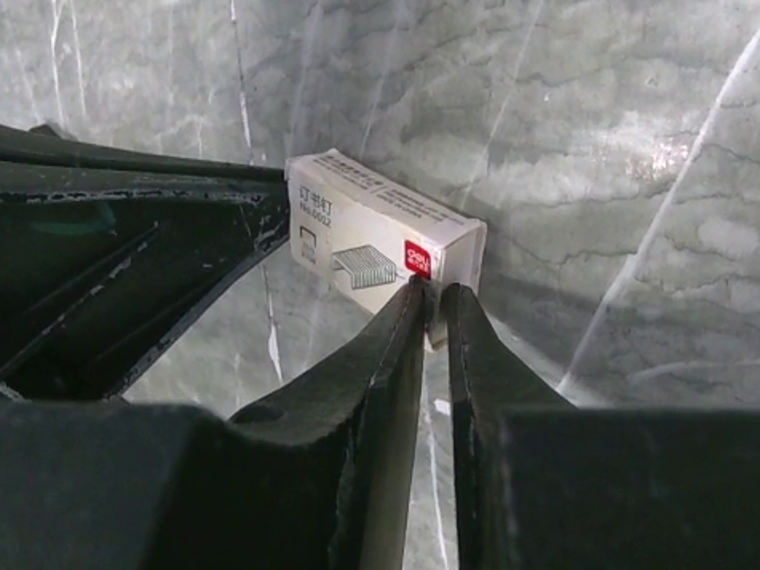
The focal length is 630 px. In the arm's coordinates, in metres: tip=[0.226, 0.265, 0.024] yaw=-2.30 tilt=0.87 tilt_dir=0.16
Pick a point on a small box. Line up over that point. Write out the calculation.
Small box: at (368, 233)
Where the gripper would land: (436, 300)
Error right in the picture ≈ -0.018 m
Error up in the picture ≈ 0.014 m
Picture right, in the arm's axes = (cos(yaw), sin(yaw)) = (cos(-2.30), sin(-2.30)) = (-0.666, -0.746)
Picture up, in the arm's axes = (-sin(yaw), cos(yaw)) = (0.746, -0.666)
Move = error right · picture right + error up · picture up = -0.018 · (-0.666, -0.746) + 0.014 · (0.746, -0.666) = (0.022, 0.004) m
Target = tip + move = (0.226, 0.265) + (0.022, 0.004) = (0.248, 0.269) m
Distance to move = √(0.022² + 0.004²) = 0.022 m
Lined up before the move (within 0.02 m)? 0.022 ≥ 0.02, so no
